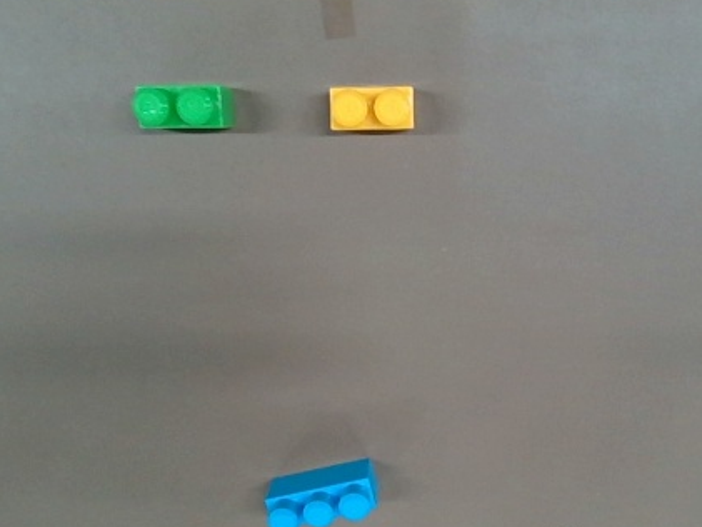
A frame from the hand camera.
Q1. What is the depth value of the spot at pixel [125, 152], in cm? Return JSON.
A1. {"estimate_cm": 54.5}

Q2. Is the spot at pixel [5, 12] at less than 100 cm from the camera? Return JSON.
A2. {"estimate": true}

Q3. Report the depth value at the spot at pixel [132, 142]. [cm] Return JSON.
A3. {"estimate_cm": 54.3}

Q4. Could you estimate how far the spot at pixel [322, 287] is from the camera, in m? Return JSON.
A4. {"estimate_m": 0.559}

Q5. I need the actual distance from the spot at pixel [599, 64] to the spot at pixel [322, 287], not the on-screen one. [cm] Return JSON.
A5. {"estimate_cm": 28.9}

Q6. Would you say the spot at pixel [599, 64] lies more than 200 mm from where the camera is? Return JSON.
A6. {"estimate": true}

